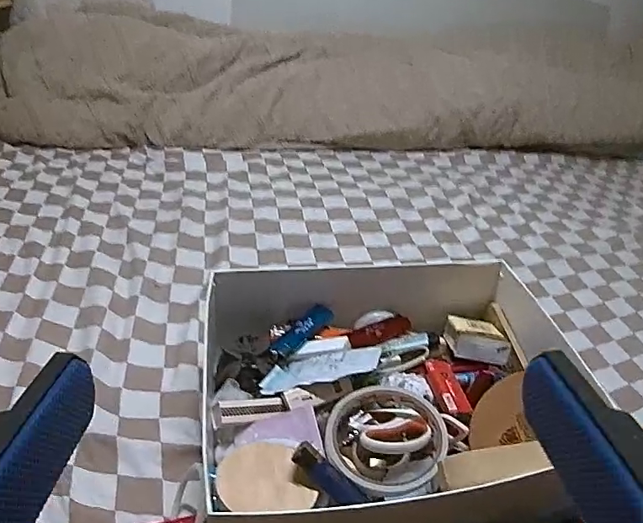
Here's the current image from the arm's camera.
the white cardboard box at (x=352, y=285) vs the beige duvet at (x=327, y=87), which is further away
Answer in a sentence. My answer is the beige duvet.
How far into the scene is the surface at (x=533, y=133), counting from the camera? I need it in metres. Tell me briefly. Looks like 1.101m.
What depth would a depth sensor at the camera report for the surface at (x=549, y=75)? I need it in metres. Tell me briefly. Roughly 1.120m from the viewpoint.
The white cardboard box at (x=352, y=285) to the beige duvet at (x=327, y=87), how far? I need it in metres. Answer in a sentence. My estimate is 0.688m.
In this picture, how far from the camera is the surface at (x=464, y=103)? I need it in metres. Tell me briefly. 1.072m from the camera.
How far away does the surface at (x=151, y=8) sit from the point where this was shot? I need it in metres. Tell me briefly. About 1.062m.
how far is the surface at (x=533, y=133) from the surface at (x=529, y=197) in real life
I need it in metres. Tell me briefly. Roughly 0.239m.
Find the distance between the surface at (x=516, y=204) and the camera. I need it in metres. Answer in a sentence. Its depth is about 0.925m.
